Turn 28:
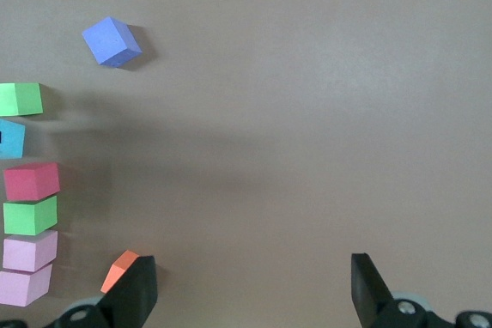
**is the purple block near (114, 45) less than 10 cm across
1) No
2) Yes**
2

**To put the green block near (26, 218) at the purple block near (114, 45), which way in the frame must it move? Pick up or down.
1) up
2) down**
1

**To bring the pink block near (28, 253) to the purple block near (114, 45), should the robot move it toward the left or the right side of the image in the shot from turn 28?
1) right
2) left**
1

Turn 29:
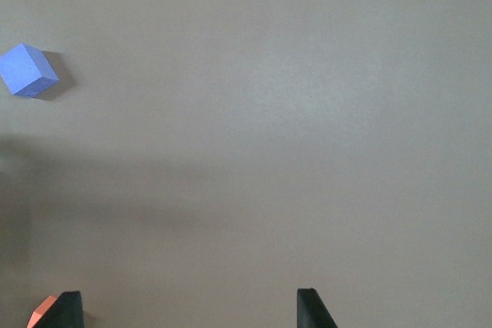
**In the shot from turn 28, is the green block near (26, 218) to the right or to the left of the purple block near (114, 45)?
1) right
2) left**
2

